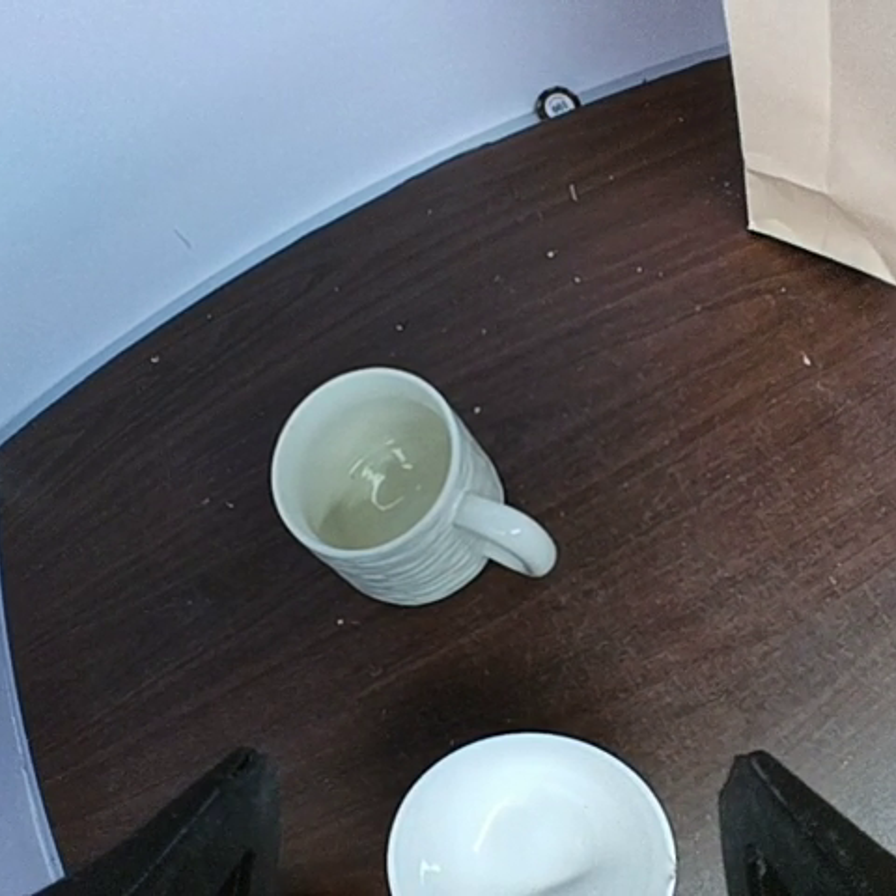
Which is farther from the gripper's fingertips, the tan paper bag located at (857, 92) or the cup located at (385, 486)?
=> the tan paper bag
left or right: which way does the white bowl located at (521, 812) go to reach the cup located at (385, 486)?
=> left
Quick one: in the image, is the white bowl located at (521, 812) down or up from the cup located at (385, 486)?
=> down
